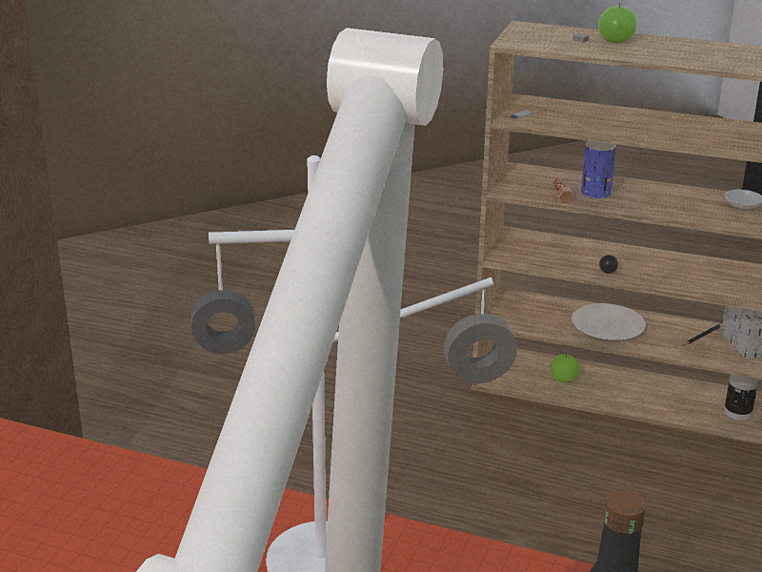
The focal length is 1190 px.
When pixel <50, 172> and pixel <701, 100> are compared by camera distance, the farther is pixel <701, 100>.
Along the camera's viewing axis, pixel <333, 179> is 0.73 m out.
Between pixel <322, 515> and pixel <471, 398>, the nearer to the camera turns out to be pixel <322, 515>.
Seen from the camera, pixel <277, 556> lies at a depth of 1.28 m.
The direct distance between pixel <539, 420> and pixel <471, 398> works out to 0.18 m.
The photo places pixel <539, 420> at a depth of 2.78 m.
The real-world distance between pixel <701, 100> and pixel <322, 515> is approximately 3.65 m.
